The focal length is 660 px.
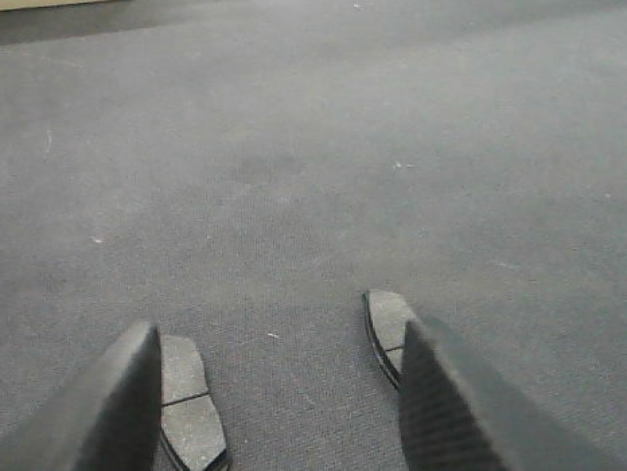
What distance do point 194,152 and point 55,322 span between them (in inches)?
8.98

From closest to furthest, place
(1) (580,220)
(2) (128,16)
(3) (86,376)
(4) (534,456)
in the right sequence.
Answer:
(4) (534,456) → (3) (86,376) → (1) (580,220) → (2) (128,16)

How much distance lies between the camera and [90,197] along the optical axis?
0.563 meters

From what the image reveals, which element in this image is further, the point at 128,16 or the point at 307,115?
the point at 128,16

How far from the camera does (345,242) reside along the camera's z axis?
1.714ft

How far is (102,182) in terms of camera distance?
580 millimetres

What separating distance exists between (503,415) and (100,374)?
60mm

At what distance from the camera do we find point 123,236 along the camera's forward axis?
52.2 cm

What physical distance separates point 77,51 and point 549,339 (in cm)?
63.2

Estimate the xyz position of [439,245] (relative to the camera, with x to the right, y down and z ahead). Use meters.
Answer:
(0.097, 0.008, 0.522)

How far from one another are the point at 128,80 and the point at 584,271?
0.513 meters

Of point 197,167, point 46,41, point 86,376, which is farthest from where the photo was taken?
point 46,41

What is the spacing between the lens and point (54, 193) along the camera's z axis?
0.565m

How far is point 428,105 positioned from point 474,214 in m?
0.192

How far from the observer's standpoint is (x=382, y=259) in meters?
0.509

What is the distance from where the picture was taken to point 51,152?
61.7cm

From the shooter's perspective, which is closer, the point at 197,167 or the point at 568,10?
the point at 197,167

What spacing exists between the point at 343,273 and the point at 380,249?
0.040 meters

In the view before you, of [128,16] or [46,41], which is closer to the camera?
[46,41]

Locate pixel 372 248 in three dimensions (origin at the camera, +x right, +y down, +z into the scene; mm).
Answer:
(45, 10, 517)

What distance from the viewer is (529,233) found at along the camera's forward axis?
0.537 metres

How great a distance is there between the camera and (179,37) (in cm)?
83.6

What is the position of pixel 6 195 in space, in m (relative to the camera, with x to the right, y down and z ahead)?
(-0.264, -0.034, 0.562)
